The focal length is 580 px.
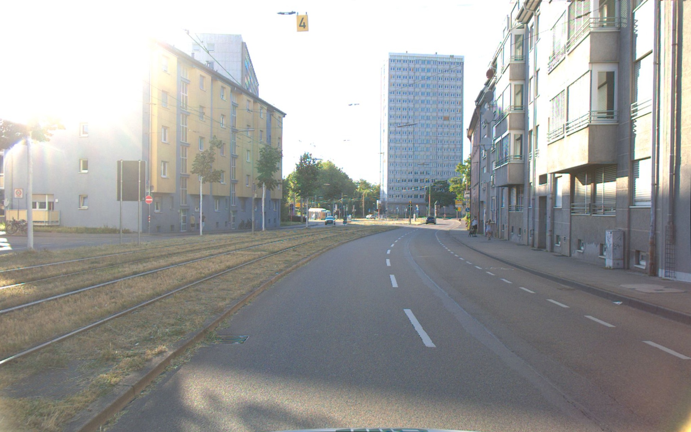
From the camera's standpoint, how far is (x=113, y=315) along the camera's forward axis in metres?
7.93

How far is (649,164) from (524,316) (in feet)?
30.0

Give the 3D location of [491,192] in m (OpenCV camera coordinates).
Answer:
(11.49, -1.56, 47.59)

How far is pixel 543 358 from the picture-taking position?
21.1 ft

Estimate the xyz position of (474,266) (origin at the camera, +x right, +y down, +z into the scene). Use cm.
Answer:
(394, 166, 1863)

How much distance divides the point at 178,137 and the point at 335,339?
4804 cm

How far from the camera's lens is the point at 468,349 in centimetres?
680

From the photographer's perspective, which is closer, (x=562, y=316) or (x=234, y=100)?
(x=562, y=316)

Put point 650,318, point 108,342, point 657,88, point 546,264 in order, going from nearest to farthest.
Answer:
point 108,342
point 650,318
point 657,88
point 546,264

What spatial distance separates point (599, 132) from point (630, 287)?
23.1 feet

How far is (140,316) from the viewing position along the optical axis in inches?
303

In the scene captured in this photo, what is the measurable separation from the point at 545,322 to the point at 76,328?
6.43 metres

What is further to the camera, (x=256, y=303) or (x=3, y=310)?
(x=256, y=303)

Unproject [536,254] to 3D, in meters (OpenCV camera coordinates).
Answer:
(7.48, 1.62, 23.53)

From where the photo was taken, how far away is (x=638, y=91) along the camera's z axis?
662 inches

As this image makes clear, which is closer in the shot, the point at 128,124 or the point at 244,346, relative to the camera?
the point at 244,346

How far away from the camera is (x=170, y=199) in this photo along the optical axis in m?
50.5

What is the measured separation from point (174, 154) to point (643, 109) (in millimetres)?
41047

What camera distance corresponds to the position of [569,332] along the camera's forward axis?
7875mm

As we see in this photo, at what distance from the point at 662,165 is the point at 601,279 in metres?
3.41

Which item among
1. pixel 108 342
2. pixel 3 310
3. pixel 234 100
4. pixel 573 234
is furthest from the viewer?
pixel 234 100

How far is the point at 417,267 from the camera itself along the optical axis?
18.0 metres

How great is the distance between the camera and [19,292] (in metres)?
9.42
